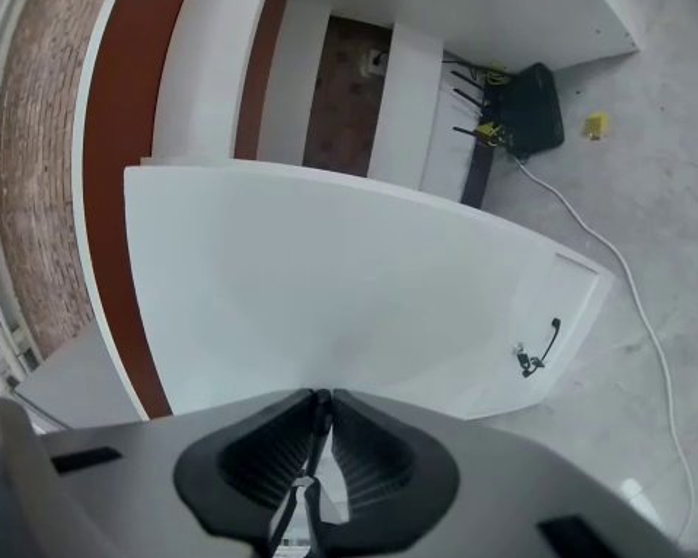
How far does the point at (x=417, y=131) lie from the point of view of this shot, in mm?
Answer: Its depth is about 512 mm.
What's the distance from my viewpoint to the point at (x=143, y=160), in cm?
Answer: 12.7 cm.
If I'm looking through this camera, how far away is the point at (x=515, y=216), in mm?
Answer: The depth is 559 mm.
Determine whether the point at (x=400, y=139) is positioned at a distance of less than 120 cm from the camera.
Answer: Yes
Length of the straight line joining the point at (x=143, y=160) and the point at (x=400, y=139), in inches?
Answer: Roughly 21.9 in.
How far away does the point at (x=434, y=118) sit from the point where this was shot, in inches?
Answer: Looks like 21.2 in.
